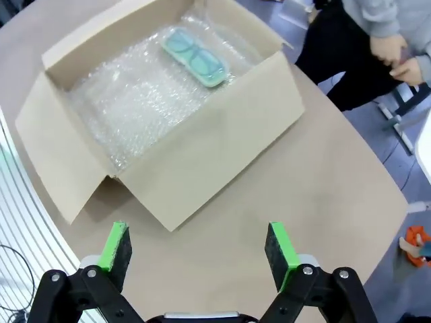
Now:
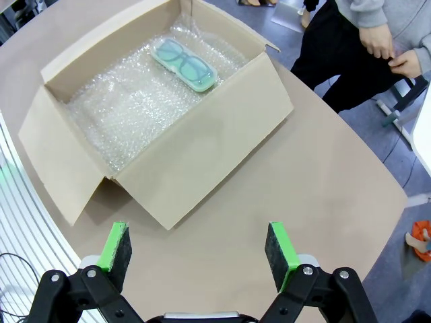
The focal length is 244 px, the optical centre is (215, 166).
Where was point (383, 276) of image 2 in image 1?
[374, 279]
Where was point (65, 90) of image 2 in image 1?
[67, 77]
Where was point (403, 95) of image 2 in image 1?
[405, 100]
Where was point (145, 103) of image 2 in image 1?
[151, 96]
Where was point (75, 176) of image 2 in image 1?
[75, 172]
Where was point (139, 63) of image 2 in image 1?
[147, 53]
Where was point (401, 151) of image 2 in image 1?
[400, 156]
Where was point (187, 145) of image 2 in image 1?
[196, 145]
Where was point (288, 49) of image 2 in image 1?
[294, 45]
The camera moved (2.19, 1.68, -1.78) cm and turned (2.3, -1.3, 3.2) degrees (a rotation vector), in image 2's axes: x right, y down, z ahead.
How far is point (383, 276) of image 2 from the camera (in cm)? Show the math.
Same point in image 1: (374, 279)
Lens distortion: too large to triangulate
Depth ≈ 124.8 cm
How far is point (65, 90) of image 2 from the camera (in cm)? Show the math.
Same point in image 1: (67, 77)
Lens distortion: too large to triangulate
Depth ≈ 41.8 cm
